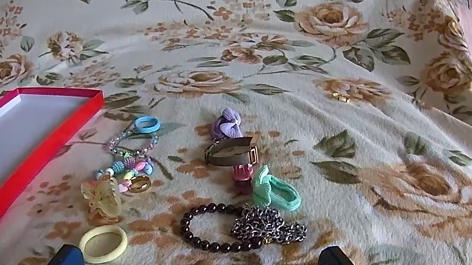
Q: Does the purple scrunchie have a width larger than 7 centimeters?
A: no
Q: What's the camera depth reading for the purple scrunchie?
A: about 32.8 centimeters
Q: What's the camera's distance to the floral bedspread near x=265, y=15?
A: about 59.7 centimeters
